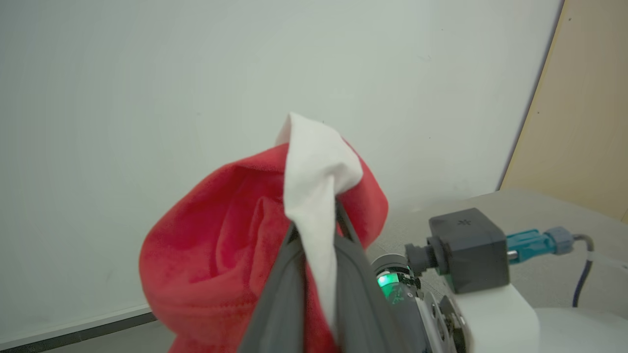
By how much does the camera's distance to pixel (565, 88) exceed its distance to pixel (65, 64)?
Answer:
The gap is 69.7 centimeters.
Pixel (496, 122) — depth?
Answer:
It's about 126.0 centimeters away.
Which of pixel (477, 88) or pixel (53, 51) is the shorter distance from the camera?
Answer:
Pixel (53, 51) is in front.
